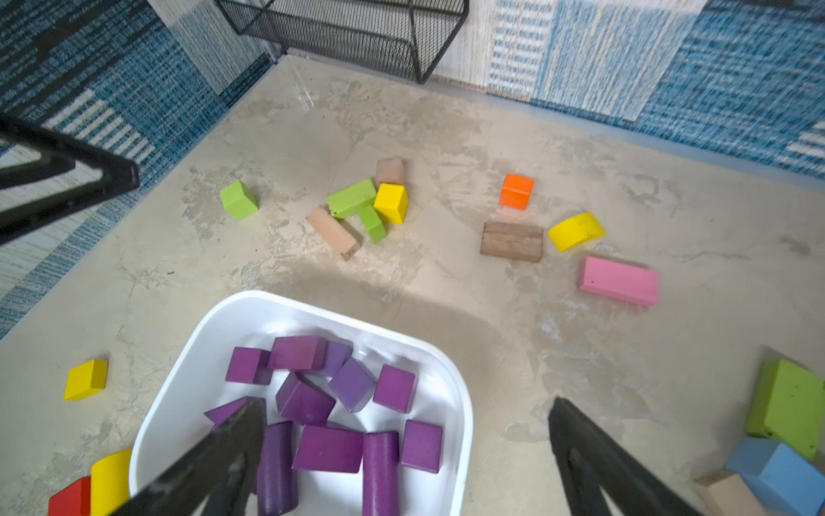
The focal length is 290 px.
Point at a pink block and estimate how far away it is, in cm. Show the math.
Position in the image: (614, 280)
Opposite edges: (616, 299), (624, 264)
Span in the image = √((624 − 616)² + (299 − 264)²) = 36 px
Real span ≈ 3.2 cm
Depth = focal length × real span ÷ span in the image = 290 × 3.2 ÷ 36 = 25.8 cm
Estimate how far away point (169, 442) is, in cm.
23.9
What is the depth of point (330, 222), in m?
0.345
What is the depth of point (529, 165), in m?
0.353
